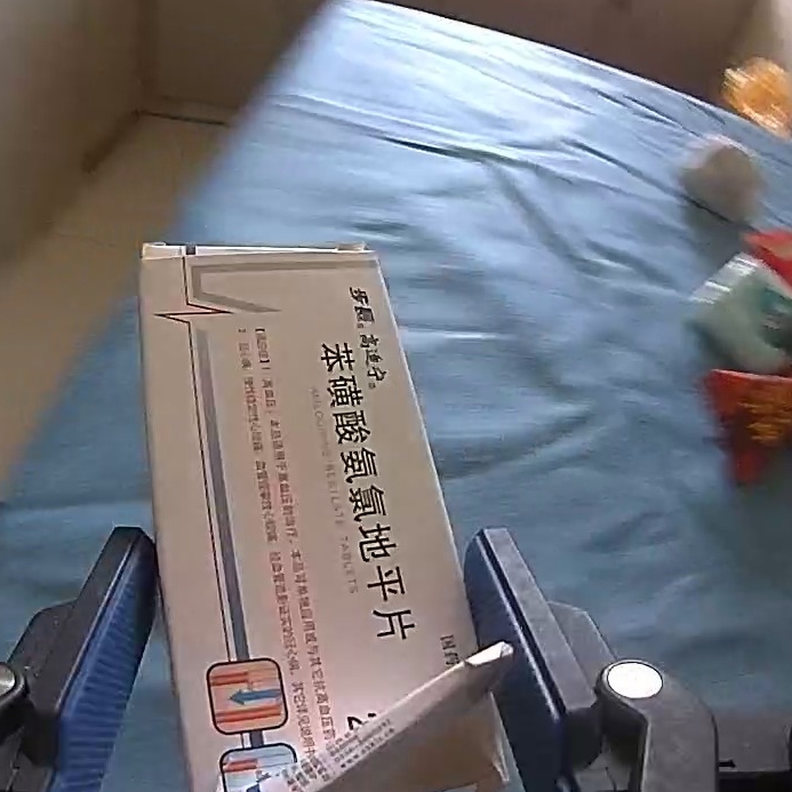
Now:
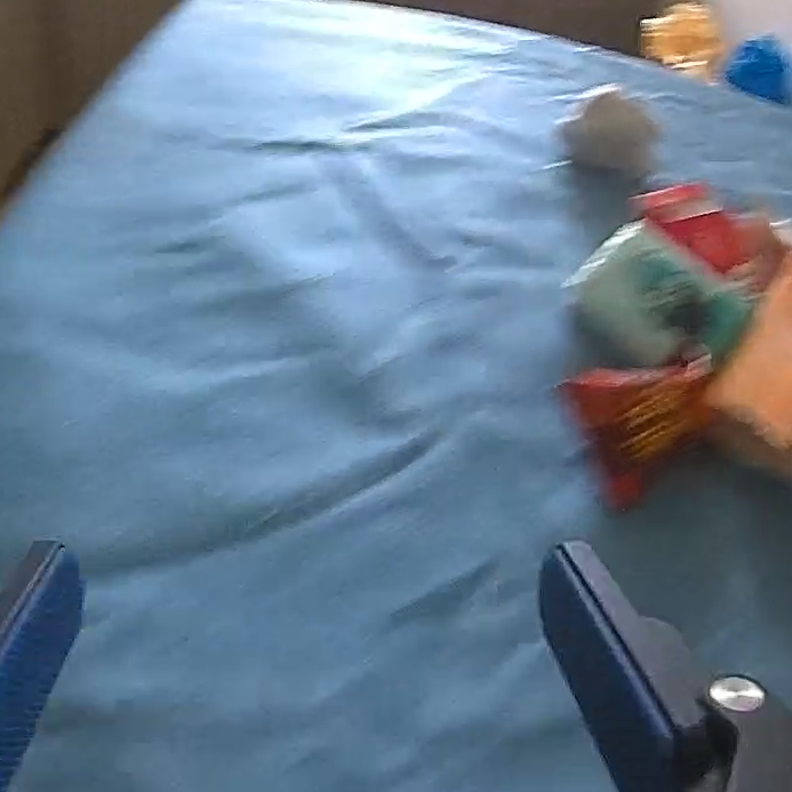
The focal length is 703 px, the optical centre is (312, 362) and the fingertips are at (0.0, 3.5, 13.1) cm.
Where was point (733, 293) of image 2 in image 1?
out of view
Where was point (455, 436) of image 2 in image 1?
[617, 410]
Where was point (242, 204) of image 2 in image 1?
[427, 196]
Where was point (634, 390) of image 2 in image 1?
[757, 388]
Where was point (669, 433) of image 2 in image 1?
[781, 427]
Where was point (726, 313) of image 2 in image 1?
out of view
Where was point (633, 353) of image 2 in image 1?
[751, 362]
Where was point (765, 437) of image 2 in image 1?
out of view
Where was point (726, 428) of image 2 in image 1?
out of view
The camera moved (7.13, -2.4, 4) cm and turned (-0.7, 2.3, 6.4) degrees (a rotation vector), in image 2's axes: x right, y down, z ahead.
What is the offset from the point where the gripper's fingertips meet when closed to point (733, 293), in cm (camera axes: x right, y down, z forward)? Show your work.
Match in image 1: out of view, so can't triangulate
Depth ≈ 27.1 cm
Right of the camera ≈ 18.7 cm
Down from the camera ≈ -3.1 cm
Offset = (right, down, depth) − fingertips = (18.7, -3.1, 27.1) − (0.0, 3.5, 13.1) = (18.7, -6.6, 14.0) cm
If I closed now, would that point be between the fingertips? no
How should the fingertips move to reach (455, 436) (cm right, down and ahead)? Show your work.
Match in image 1: (617, 410)
Lens distortion: too large to triangulate
Depth ≈ 25.3 cm
Right of the camera = (x − centre x) × depth ÷ focal length = (455 − 312) × 25.3 ÷ 703 = 5.1 cm
Down from the camera = (y − centre y) × depth ÷ focal length = (436 − 362) × 25.3 ÷ 703 = 2.7 cm
Offset = (right, down, depth) − fingertips = (5.1, 2.7, 25.3) − (0.0, 3.5, 13.1) = (5.1, -0.8, 12.2) cm
If I closed now, would that point be between the fingertips? no
